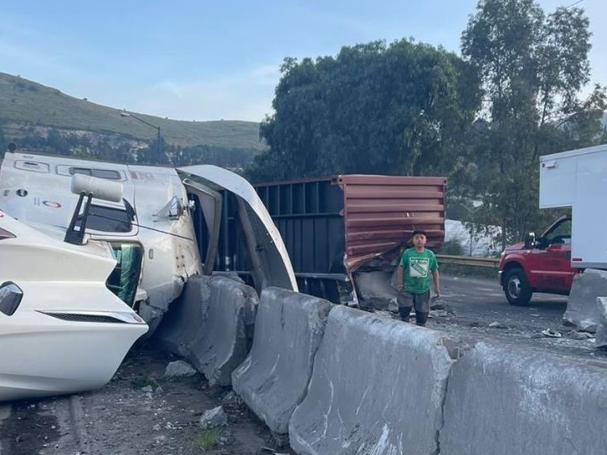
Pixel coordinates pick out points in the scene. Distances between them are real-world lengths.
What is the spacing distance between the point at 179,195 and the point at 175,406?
3491 millimetres

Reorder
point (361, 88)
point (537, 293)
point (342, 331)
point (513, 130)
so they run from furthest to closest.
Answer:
1. point (361, 88)
2. point (513, 130)
3. point (537, 293)
4. point (342, 331)

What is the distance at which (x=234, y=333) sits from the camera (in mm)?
7056

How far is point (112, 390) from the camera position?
7.09 m

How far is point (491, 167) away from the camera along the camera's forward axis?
28534 millimetres

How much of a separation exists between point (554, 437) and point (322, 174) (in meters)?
33.2

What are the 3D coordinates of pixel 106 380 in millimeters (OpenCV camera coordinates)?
(-1814, 1409, 6634)

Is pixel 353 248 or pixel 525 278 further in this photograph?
pixel 525 278

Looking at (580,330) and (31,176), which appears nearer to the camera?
(31,176)

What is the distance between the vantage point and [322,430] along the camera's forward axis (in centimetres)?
484

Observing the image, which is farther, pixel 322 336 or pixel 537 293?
pixel 537 293

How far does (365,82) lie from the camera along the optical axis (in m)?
33.5

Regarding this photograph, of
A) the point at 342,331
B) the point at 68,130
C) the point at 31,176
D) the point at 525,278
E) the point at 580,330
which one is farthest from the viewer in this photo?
the point at 68,130

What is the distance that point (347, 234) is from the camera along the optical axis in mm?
11996

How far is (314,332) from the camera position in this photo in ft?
18.0

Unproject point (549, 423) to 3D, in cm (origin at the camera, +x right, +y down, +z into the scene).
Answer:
(101, 80, 297)

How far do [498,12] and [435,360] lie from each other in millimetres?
27072

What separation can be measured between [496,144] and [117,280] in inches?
889

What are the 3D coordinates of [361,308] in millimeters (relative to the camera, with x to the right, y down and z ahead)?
(1022, 1430, 12806)

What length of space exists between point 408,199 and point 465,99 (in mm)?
18326

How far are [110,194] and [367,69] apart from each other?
27866mm

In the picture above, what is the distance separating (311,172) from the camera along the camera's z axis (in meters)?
38.5

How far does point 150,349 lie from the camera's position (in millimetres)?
9073
